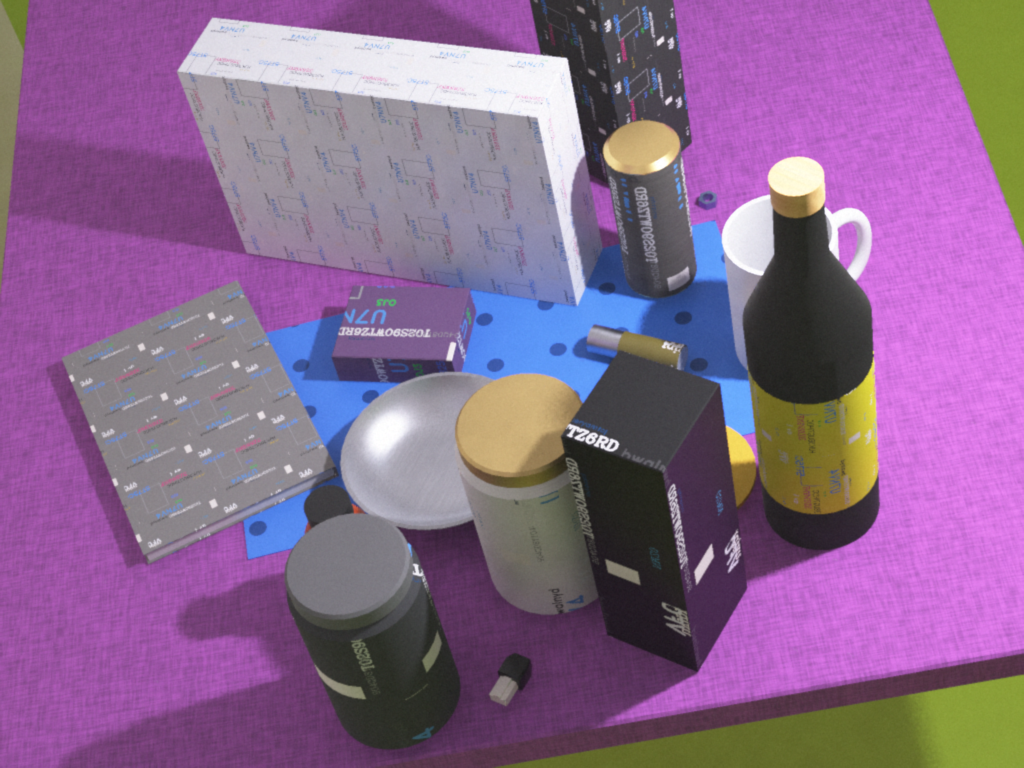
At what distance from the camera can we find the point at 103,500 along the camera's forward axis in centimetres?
140.8

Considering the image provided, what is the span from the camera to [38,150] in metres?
1.67

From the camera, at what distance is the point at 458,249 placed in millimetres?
1448

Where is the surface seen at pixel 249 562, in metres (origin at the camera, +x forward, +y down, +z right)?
(1.350, 0.122, -0.180)

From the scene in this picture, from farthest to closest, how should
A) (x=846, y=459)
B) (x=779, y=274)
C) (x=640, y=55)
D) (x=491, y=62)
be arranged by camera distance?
(x=640, y=55) → (x=491, y=62) → (x=846, y=459) → (x=779, y=274)

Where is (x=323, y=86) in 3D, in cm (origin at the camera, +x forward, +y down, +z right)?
(136.5, -20.6, -13.1)

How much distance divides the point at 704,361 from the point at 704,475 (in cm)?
27.0

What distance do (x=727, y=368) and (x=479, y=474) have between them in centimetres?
27.6

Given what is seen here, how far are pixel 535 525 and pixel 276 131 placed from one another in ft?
1.28

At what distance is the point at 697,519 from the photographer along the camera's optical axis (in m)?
1.15

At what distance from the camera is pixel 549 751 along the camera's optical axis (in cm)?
123.9

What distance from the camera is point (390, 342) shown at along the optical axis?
4.659 feet

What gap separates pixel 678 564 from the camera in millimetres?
1146

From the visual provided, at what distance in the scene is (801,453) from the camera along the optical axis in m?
1.20

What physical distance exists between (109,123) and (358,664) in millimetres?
698

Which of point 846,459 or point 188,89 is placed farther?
point 188,89

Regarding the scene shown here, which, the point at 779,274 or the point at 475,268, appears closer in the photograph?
the point at 779,274
